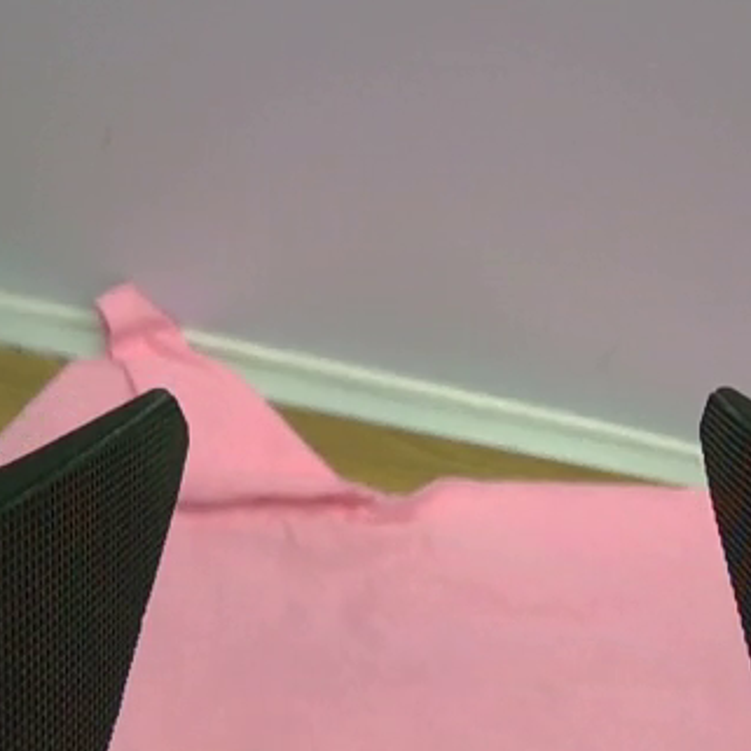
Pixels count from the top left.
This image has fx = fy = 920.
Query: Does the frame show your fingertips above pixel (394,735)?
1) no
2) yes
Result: 2)
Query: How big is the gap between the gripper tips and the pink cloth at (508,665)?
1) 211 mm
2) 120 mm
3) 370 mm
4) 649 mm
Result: 3)
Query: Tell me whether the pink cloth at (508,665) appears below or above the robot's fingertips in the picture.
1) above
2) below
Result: 2)
